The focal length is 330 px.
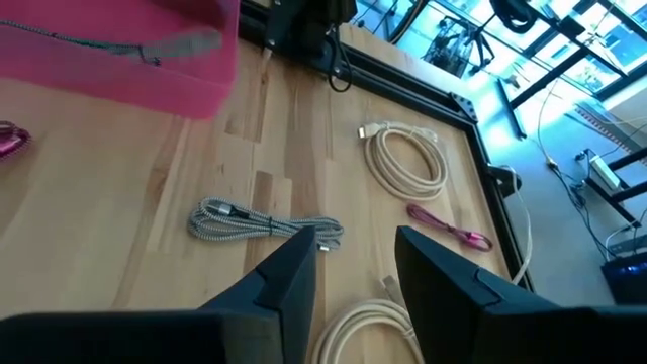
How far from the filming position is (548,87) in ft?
11.371

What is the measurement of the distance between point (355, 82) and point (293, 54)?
0.386ft

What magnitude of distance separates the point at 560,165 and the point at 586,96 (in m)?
1.408

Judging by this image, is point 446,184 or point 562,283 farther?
point 562,283

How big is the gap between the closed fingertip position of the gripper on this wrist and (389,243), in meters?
0.322

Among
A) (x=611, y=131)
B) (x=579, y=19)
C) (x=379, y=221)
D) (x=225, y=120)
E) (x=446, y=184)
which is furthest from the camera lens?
(x=611, y=131)

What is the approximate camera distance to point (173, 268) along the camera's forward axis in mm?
287

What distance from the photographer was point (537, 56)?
3.514 m

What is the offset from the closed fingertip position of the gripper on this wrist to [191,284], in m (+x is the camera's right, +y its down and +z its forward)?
(-0.132, 0.072, 0.178)

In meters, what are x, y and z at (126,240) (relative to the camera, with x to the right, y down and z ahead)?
(-0.175, 0.050, 0.281)

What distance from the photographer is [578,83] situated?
357.0 centimetres

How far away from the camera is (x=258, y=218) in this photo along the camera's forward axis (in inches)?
13.26

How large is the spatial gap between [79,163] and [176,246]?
115 millimetres

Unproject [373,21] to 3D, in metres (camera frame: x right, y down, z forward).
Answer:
(0.355, -1.311, 2.679)

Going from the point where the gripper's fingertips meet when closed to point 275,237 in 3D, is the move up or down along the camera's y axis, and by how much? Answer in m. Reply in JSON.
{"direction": "down", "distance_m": 0.040}

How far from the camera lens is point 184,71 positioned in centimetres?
39.6

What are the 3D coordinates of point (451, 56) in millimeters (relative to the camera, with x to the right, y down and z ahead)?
(1121, -1165, 3027)

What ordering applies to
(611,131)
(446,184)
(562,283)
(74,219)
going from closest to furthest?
(74,219) < (446,184) < (562,283) < (611,131)

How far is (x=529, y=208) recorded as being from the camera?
90.94 inches

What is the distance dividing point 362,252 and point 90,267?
0.873 ft

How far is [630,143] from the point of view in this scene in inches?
141.30

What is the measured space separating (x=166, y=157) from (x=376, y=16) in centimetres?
281.5

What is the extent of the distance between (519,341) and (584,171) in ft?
12.605

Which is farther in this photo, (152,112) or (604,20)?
(604,20)

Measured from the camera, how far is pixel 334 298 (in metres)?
0.345

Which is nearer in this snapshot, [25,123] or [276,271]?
[276,271]

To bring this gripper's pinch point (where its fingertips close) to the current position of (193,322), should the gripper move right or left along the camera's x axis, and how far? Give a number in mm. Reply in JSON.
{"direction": "left", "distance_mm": 25}
